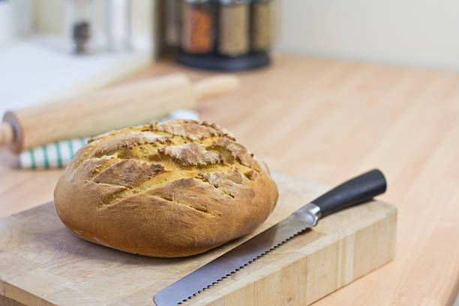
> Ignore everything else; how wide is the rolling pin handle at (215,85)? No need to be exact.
around 3 centimetres
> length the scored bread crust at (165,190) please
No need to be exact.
around 21 centimetres
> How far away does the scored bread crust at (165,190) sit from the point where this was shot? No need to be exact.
around 91 centimetres
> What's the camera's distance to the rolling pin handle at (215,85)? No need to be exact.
around 146 centimetres
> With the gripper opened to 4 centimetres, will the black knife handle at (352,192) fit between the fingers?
yes
